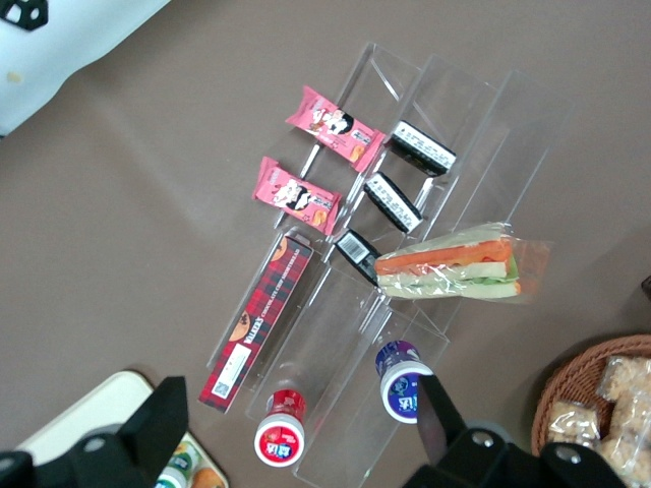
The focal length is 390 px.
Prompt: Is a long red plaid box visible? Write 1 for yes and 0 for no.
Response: 1

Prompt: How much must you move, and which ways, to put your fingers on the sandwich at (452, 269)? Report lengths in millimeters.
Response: Right by 122 mm, up by 3 mm, forward by 211 mm.

